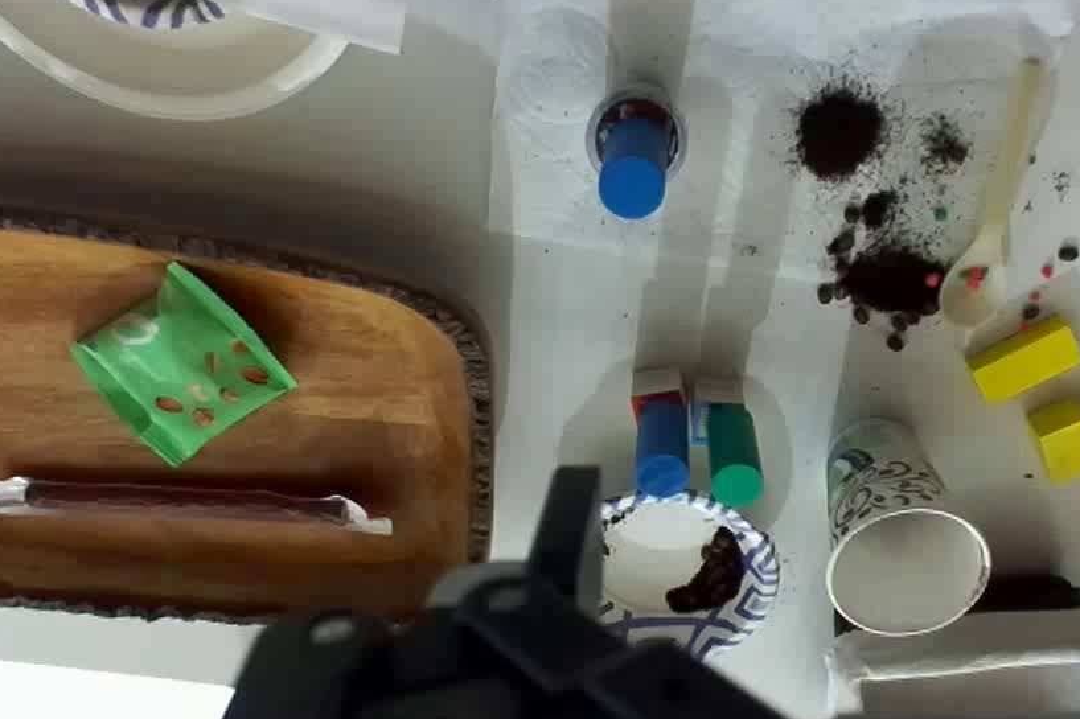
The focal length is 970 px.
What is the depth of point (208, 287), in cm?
52.2
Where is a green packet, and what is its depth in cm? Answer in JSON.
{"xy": [179, 364], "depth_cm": 53.7}
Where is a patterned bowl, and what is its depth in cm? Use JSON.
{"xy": [755, 587], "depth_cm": 63.1}
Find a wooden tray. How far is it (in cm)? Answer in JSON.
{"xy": [378, 406], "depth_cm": 57.8}
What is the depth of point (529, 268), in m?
0.550
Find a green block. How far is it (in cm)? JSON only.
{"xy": [736, 454], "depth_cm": 52.0}
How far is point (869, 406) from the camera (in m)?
0.597
